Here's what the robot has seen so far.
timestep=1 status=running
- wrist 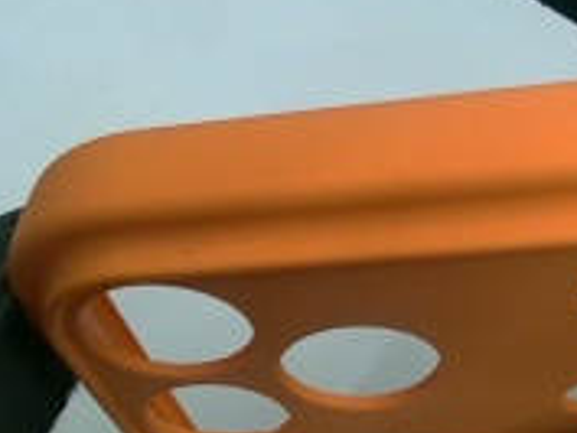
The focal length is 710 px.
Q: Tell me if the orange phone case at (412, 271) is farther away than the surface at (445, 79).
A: no
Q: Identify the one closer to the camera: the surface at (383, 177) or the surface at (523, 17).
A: the surface at (383, 177)
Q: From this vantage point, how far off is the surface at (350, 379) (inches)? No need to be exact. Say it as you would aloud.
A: ten inches
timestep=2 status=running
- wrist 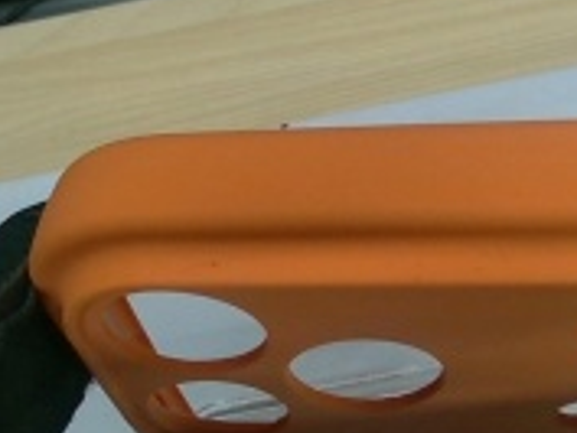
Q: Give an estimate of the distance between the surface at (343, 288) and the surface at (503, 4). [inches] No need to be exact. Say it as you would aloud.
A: twelve inches
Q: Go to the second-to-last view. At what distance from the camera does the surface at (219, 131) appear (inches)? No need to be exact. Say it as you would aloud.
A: three inches
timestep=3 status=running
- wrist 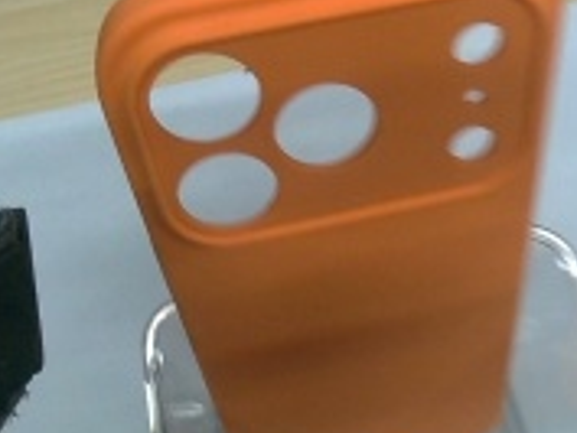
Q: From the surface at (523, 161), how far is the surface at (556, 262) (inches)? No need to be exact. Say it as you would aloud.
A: five inches
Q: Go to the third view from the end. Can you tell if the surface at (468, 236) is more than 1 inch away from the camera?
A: yes
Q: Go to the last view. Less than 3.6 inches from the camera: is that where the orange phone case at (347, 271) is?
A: no
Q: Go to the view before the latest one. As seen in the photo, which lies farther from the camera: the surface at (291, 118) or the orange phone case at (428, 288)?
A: the surface at (291, 118)
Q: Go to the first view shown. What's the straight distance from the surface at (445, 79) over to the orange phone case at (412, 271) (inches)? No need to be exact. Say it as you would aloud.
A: thirteen inches
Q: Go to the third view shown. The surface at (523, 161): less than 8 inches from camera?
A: yes
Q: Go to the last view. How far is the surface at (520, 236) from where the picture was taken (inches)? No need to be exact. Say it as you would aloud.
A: six inches
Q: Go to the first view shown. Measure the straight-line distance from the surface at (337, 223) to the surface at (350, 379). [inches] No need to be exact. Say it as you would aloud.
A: eight inches
